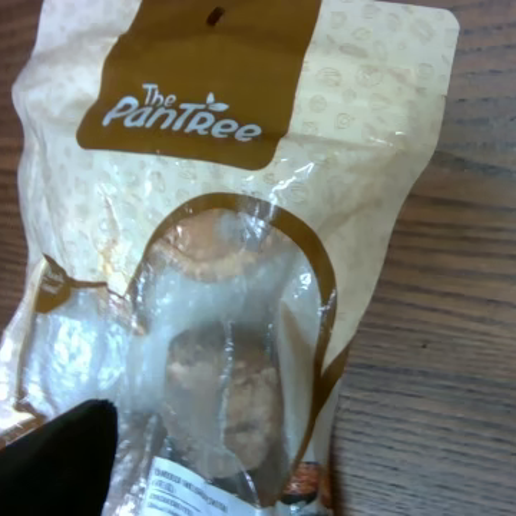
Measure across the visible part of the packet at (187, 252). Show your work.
True span ≈ 13.0 cm
Edge pixels: (27, 237), (379, 270)
Span in the image = √((379 - 27)² + (270 - 237)²) = 354 px
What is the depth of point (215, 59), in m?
0.15
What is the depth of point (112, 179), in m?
0.15
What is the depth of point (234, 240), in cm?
14.2
